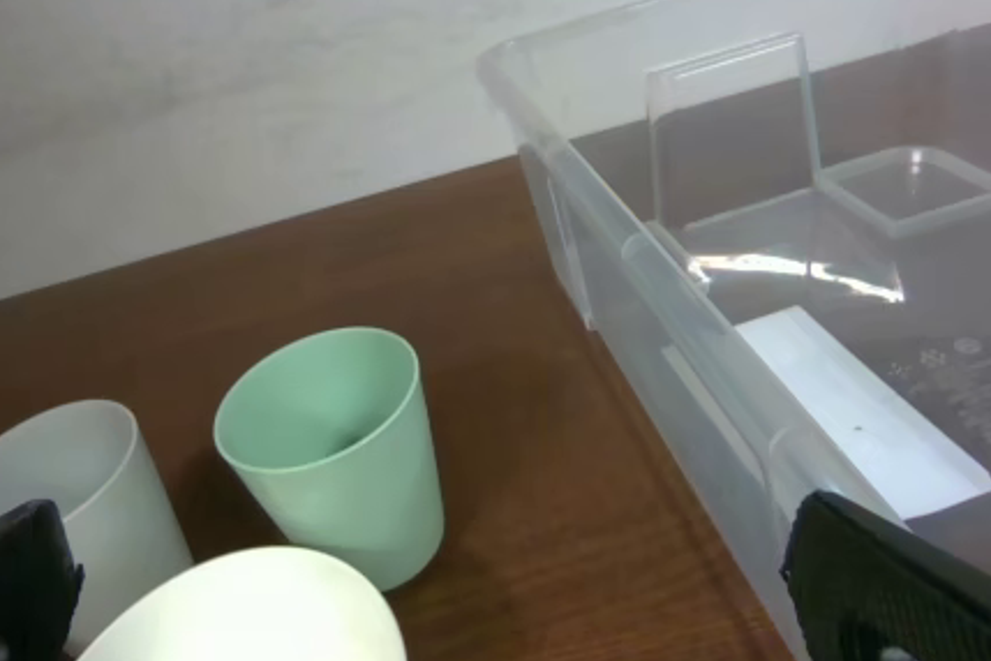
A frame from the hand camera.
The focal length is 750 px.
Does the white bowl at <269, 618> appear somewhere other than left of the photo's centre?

no

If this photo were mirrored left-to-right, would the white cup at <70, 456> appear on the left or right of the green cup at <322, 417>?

right

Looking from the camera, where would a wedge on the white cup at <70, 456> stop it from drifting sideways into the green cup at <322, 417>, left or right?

right

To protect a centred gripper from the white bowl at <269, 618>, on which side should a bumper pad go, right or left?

left

